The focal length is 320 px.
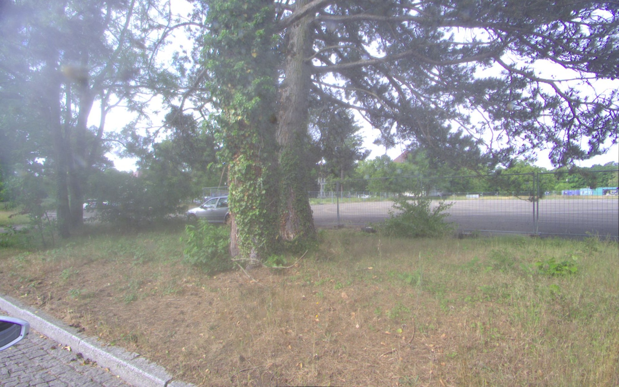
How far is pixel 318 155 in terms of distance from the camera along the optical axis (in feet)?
47.1

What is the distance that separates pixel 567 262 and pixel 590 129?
13.6 feet

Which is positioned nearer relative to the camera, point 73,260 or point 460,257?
point 460,257

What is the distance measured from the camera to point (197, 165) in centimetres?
1295

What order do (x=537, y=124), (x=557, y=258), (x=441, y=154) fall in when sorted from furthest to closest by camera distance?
(x=441, y=154)
(x=537, y=124)
(x=557, y=258)

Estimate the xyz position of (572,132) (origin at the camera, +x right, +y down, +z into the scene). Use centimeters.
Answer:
(606, -149, 731)

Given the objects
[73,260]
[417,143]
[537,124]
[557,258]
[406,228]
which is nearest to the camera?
[557,258]

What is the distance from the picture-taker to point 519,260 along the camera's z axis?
544 centimetres

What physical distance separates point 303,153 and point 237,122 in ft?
9.97

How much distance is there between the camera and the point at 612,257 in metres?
5.49

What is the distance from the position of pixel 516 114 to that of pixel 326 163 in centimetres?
864

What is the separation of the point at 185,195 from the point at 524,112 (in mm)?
12706

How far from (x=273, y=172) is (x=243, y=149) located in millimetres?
601

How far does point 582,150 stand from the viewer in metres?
6.93

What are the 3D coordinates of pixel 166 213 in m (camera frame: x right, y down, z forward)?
(-5.51, 0.52, 12.15)

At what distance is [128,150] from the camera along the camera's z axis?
502 inches

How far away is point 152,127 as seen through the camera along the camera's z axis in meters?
10.5

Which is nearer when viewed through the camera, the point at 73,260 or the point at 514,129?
the point at 73,260

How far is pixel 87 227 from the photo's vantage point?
1153 cm

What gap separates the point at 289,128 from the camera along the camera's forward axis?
295 inches

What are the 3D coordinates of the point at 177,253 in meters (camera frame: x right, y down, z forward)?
(-2.55, 1.01, 6.09)

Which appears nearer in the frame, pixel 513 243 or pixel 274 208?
pixel 274 208

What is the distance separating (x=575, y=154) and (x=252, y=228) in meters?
7.50
